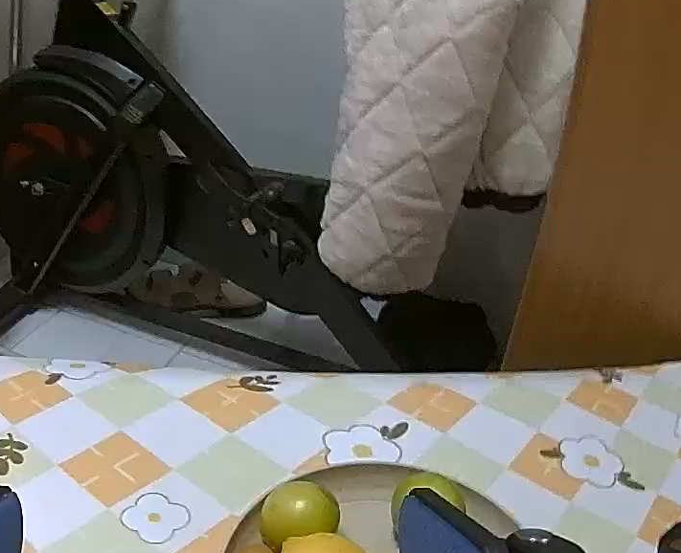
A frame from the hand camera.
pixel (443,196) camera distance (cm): 88.3
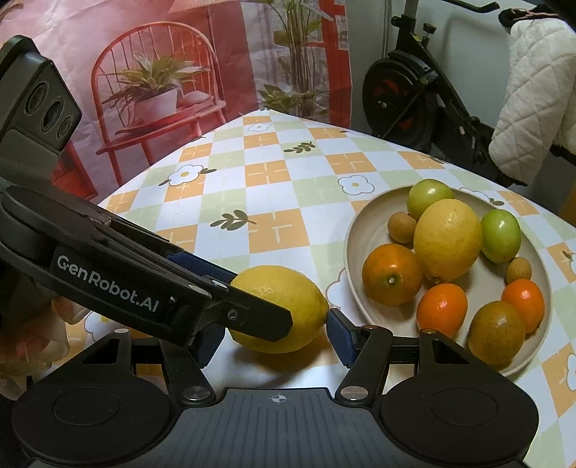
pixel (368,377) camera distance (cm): 6.3
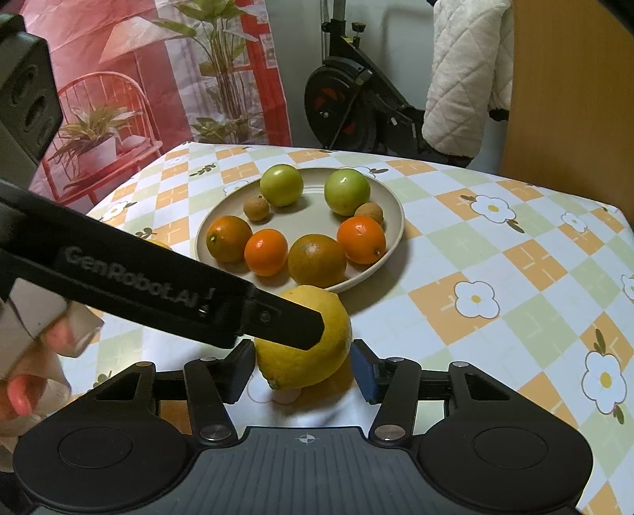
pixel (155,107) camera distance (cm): 77.6
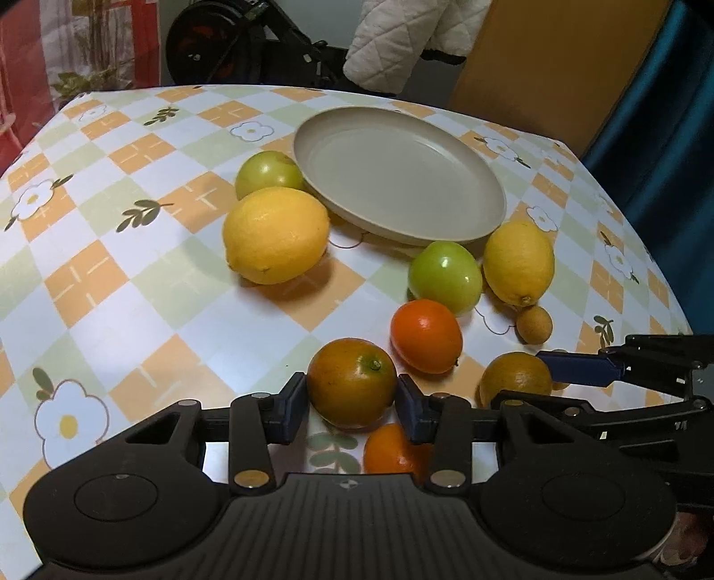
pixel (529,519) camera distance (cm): 4.4
